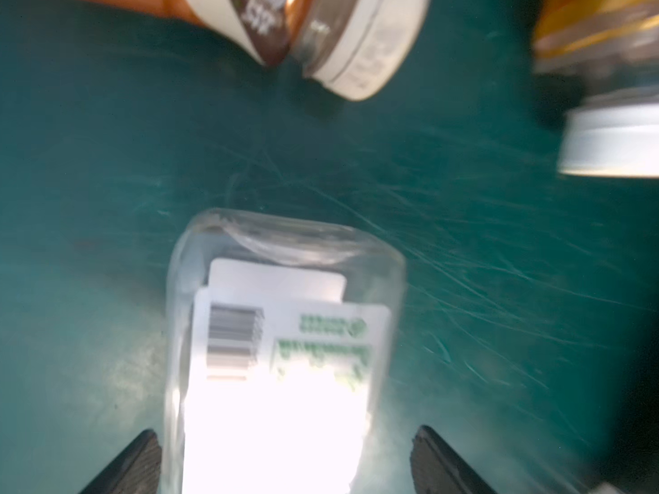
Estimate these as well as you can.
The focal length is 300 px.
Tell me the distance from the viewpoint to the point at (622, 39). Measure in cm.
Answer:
Approx. 9.0 centimeters
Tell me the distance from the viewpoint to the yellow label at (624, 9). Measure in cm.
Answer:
Approx. 8.8 centimeters
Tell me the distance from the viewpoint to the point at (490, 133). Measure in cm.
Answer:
Approx. 12.9 centimeters
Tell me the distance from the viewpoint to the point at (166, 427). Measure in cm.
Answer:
Approx. 12.1 centimeters
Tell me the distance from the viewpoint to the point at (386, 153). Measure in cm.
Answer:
Approx. 12.0 centimeters
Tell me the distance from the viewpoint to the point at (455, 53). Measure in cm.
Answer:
Approx. 11.8 centimeters
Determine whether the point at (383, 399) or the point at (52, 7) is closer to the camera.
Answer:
The point at (52, 7)
